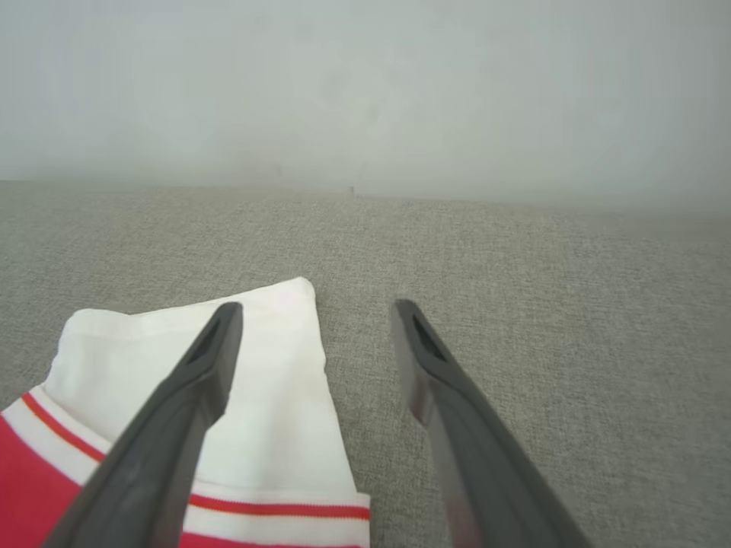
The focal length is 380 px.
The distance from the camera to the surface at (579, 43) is 30.7 centimeters.
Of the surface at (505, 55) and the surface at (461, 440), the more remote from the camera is the surface at (505, 55).
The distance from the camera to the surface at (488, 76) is 34.8 centimeters.
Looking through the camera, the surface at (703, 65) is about 29.0 centimeters away.
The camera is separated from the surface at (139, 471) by 5.8 centimeters.
